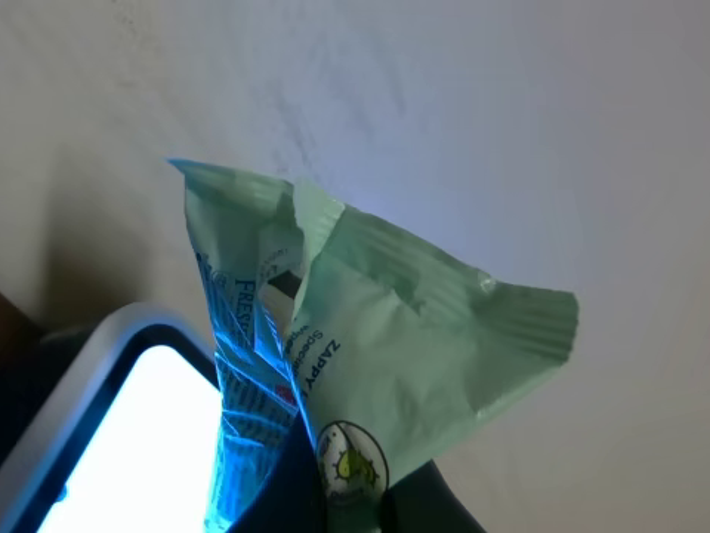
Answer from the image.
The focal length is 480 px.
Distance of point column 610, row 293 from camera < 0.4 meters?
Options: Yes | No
Yes
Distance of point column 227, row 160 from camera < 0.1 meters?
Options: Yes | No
No
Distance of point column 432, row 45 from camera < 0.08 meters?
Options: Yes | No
No
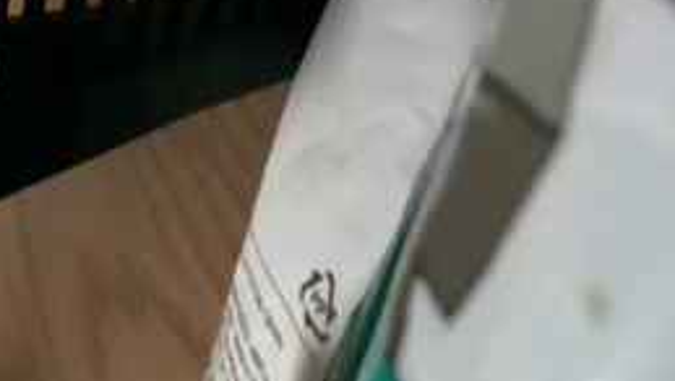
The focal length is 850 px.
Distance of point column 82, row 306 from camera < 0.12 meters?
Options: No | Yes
No
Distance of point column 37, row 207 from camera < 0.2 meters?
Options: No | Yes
No
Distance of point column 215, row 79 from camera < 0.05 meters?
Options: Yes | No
No
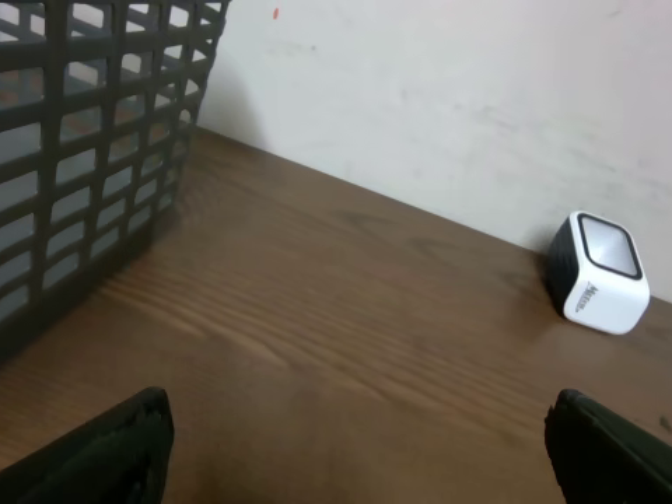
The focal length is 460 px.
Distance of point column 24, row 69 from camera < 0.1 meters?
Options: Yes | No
No
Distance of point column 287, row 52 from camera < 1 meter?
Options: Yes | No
Yes
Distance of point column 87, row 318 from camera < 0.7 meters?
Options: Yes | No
Yes
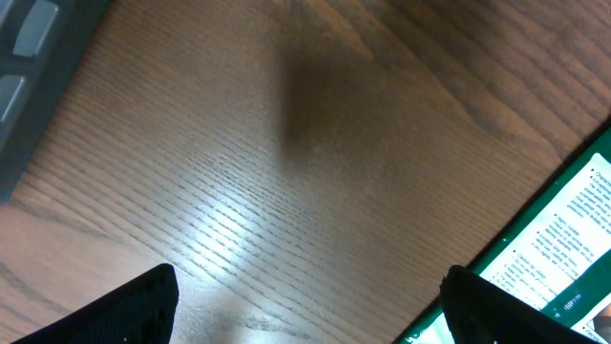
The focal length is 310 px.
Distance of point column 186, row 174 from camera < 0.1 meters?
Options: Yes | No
No
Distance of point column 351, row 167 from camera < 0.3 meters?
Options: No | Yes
Yes
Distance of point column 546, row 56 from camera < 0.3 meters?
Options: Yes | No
Yes
